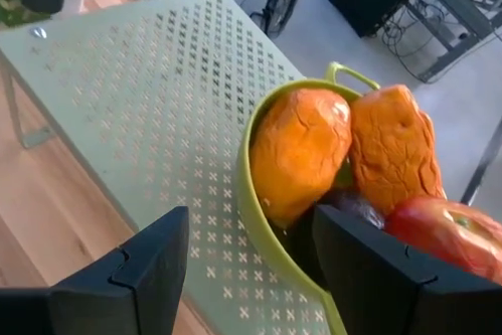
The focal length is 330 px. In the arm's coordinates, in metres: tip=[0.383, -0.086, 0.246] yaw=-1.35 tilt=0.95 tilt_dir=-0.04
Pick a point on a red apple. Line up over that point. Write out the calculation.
Red apple: pixel (447, 241)
Going straight down, the gripper lands at: (183, 278)
Offset right in the picture ≈ 0.087 m
Offset up in the picture ≈ 0.000 m
Picture right, in the arm's axes = (cos(yaw), sin(yaw)) = (cos(-1.35), sin(-1.35)) = (0.219, -0.976)
Picture up, in the arm's axes = (-sin(yaw), cos(yaw)) = (0.976, 0.219)
Move = offset right · picture right + offset up · picture up = 0.087 · (0.219, -0.976) + 0.000 · (0.976, 0.219) = (0.019, -0.085) m
Target = tip + move = (0.383, -0.086) + (0.019, -0.085) = (0.402, -0.171) m
Length of the move = √(0.019² + (-0.085)²) = 0.087 m
Lined up before moving (within 0.02 m)? 0.087 ≥ 0.02, so no
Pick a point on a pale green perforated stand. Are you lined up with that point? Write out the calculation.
Pale green perforated stand: pixel (149, 101)
Going straight down, the gripper lands at: (183, 278)
Offset right in the picture ≈ -0.036 m
Offset up in the picture ≈ 0.126 m
Picture right, in the arm's axes = (cos(yaw), sin(yaw)) = (cos(-1.35), sin(-1.35)) = (0.219, -0.976)
Picture up, in the arm's axes = (-sin(yaw), cos(yaw)) = (0.976, 0.219)
Move = offset right · picture right + offset up · picture up = -0.036 · (0.219, -0.976) + 0.126 · (0.976, 0.219) = (0.115, 0.063) m
Target = tip + move = (0.383, -0.086) + (0.115, 0.063) = (0.498, -0.023) m
Length of the move = √(0.115² + 0.063²) = 0.131 m
Lined up (within 0.02 m)? 0.131 ≥ 0.02, so no
